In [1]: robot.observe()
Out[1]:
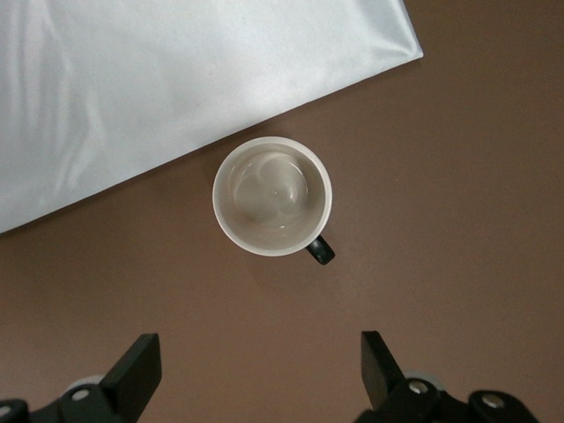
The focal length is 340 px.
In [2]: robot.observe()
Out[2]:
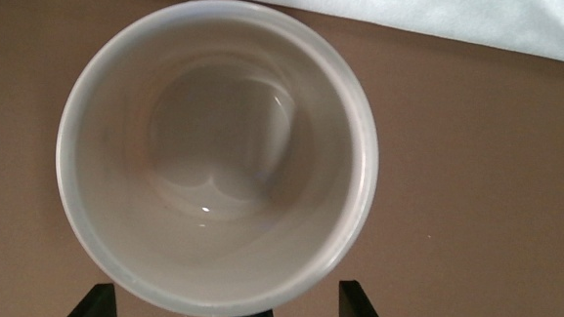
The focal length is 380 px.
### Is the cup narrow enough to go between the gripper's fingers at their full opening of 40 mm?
No

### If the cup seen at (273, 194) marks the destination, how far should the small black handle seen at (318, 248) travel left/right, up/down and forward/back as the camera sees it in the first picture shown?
Left by 41 mm, up by 50 mm and forward by 63 mm

